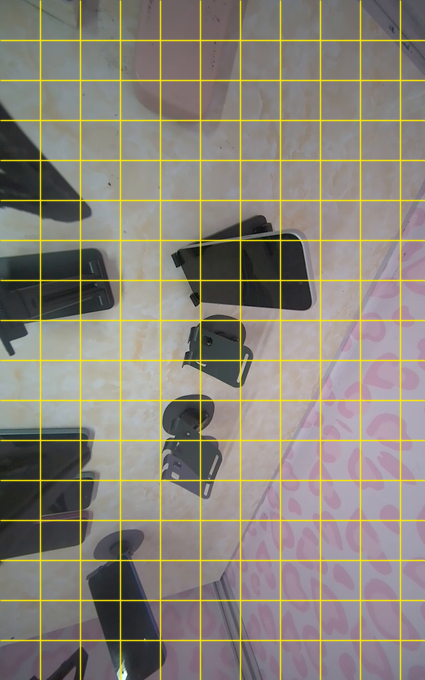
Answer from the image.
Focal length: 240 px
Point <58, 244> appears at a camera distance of 10.0 in.
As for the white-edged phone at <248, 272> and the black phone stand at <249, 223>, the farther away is the black phone stand.
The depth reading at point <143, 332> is 12.6 in.
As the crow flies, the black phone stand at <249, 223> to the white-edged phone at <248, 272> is 4.6 in.
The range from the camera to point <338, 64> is 11.0 in.
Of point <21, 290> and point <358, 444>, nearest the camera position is point <21, 290>.
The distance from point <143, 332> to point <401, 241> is 18.0 in.
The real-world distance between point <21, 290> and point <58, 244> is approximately 3.3 in.
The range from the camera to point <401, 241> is 17.0 in.
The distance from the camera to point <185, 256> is 10.7 in.
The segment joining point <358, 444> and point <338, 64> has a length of 22.0 in.
